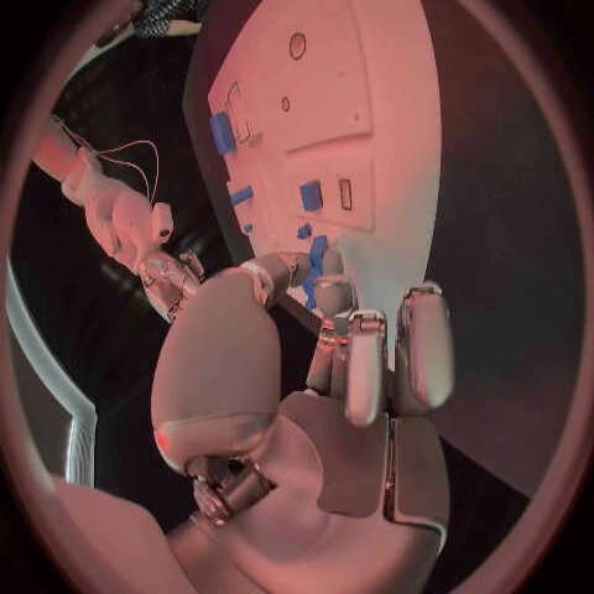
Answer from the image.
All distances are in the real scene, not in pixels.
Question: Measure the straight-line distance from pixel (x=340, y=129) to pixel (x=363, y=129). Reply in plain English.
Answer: The straight-line distance between pixel (x=340, y=129) and pixel (x=363, y=129) is 2.0 cm.

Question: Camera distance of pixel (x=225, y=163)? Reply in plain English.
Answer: The scene depth at pixel (x=225, y=163) is 30.7 cm.

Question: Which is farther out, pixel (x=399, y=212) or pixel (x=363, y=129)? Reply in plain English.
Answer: Of pixel (x=399, y=212) and pixel (x=363, y=129), the more remote from the camera is pixel (x=399, y=212).

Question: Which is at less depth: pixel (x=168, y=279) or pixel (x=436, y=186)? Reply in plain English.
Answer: Of pixel (x=168, y=279) and pixel (x=436, y=186), the lower depth value goes to pixel (x=436, y=186).

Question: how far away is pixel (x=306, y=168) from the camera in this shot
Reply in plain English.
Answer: Seen from the camera, pixel (x=306, y=168) lies at a depth of 16.4 cm.

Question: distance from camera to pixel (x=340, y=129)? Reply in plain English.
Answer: The depth of pixel (x=340, y=129) is 11.1 cm.

